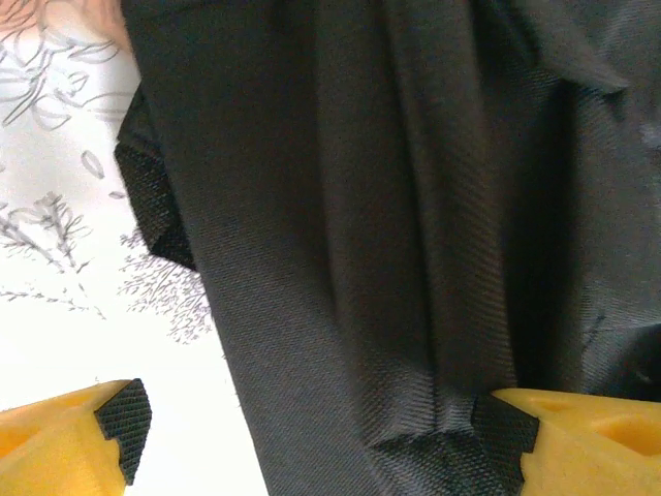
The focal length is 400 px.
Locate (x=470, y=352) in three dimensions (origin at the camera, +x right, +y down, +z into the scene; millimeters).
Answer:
(31, 23, 90)

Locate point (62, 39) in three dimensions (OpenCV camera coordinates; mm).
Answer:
(-80, -62, 118)

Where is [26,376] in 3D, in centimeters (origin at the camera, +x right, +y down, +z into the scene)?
(-9.6, 4.0, 12.4)

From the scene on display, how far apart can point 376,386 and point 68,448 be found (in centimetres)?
6.1

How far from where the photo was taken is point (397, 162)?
0.094 m

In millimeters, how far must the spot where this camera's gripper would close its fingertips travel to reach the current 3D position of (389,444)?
16

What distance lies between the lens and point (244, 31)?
0.387ft

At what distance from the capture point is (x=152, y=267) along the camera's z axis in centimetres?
13.8

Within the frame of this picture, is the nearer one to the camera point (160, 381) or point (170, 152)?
point (170, 152)

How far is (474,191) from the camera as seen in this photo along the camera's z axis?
89mm

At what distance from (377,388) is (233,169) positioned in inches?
2.73

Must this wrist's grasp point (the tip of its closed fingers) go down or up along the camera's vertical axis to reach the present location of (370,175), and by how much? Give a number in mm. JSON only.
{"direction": "up", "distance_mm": 52}

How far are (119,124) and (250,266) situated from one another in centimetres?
6.6

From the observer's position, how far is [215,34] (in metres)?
0.118

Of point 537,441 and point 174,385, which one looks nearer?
point 537,441

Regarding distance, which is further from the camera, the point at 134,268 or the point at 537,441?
the point at 134,268

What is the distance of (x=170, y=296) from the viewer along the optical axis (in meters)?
0.143

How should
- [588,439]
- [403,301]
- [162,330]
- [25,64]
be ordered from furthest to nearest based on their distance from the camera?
[162,330] → [25,64] → [403,301] → [588,439]

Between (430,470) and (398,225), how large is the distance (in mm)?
58

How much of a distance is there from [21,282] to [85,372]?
0.035 m

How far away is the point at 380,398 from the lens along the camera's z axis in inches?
3.65

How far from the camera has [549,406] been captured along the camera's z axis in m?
0.082

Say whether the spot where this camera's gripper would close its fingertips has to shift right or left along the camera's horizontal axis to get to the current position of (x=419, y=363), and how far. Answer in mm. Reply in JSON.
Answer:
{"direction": "right", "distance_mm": 18}

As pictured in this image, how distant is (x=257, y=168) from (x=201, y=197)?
0.017 meters

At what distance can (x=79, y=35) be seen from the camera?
120 mm

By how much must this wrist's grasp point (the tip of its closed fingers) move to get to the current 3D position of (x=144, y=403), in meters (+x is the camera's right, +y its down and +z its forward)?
(-0.047, 0.002, 0.000)

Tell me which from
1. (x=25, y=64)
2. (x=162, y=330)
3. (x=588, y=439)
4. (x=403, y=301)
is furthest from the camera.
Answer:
(x=162, y=330)
